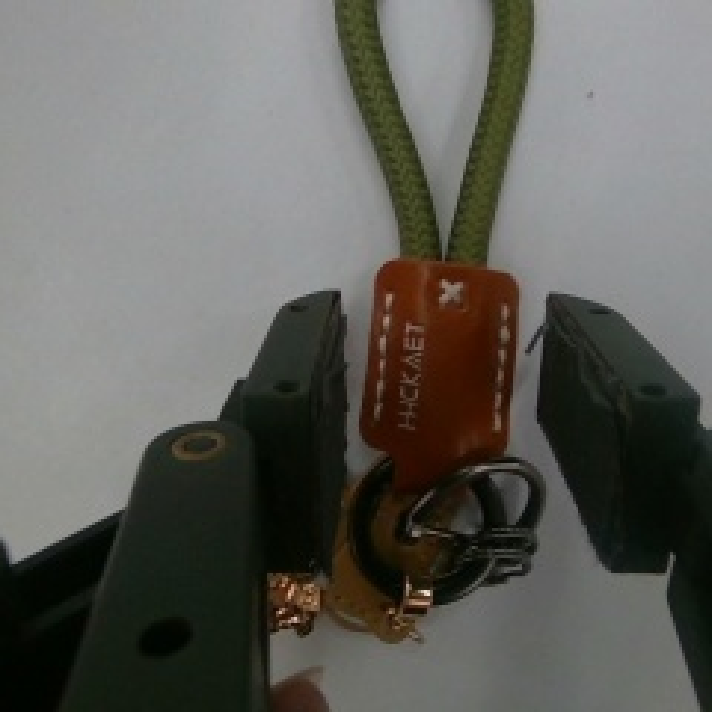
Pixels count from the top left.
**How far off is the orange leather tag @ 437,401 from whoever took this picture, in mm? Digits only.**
109

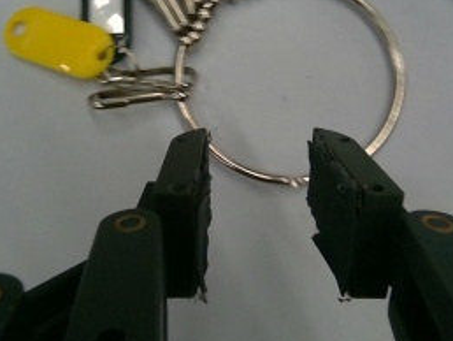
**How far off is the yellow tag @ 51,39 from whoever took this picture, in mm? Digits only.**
149

